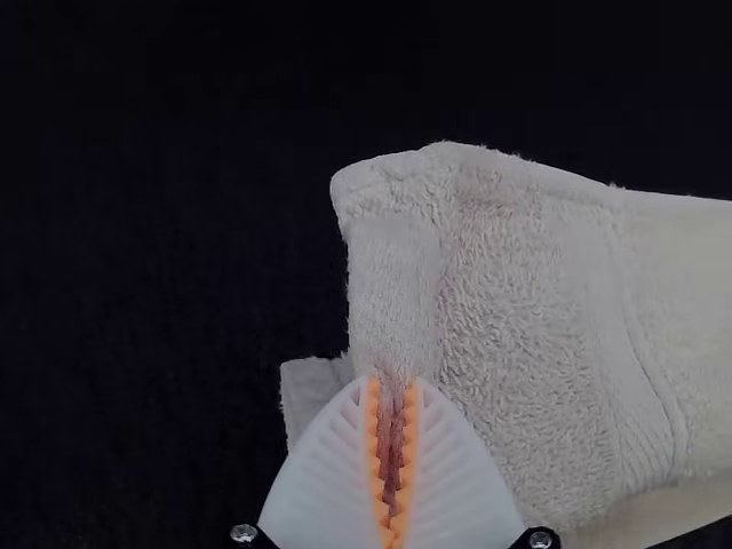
is pixel <152, 135> further away than 34 cm from cam
(Y/N)
Answer:
N
Okay, pixel <528, 53> versus pixel <122, 464>: which one's closer to the camera?
Answer:
pixel <122, 464>
Compare the depth of pixel <86, 313> and pixel <715, 105>; which is closer to the camera?
Answer:
pixel <86, 313>
